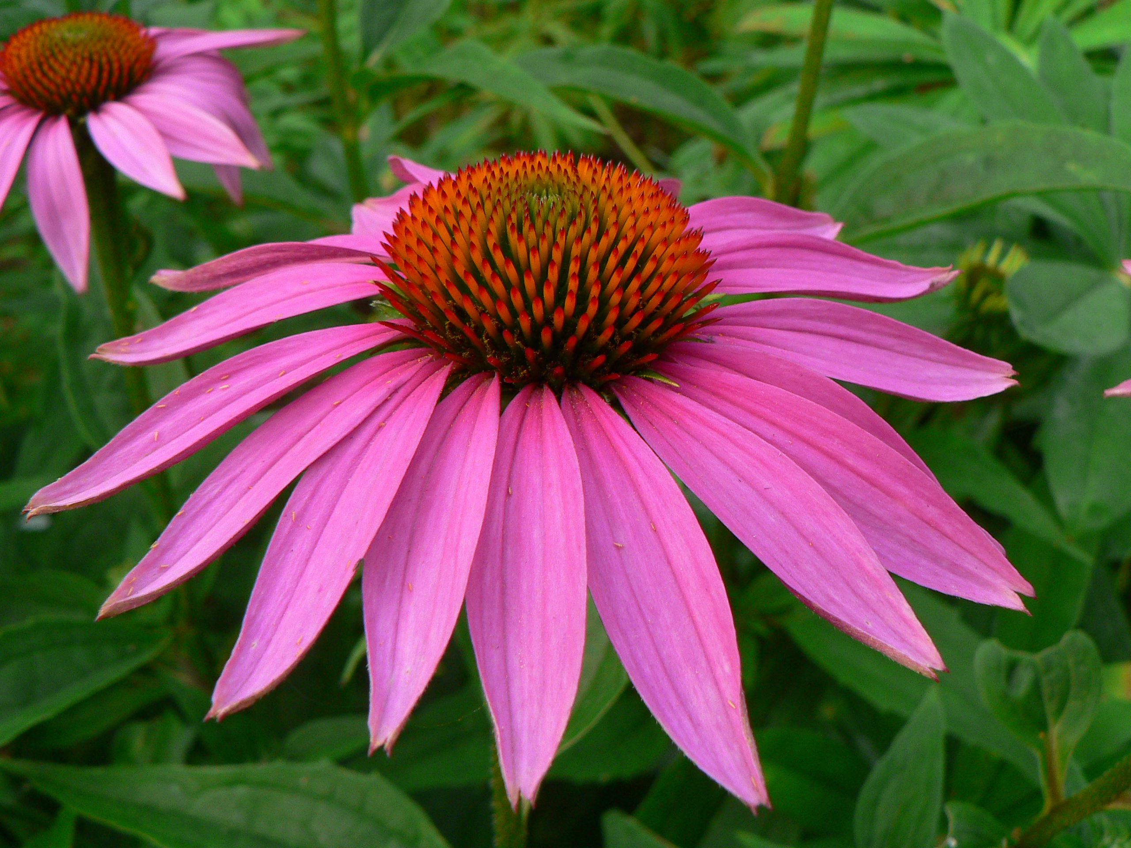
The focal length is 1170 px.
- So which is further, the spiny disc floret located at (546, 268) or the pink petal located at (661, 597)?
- The spiny disc floret lies farther out.
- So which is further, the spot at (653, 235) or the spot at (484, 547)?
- The spot at (653, 235) lies farther out.
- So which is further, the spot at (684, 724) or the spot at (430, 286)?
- The spot at (430, 286) lies farther out.
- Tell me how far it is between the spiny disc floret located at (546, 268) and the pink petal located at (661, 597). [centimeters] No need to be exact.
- My estimate is 5 cm.
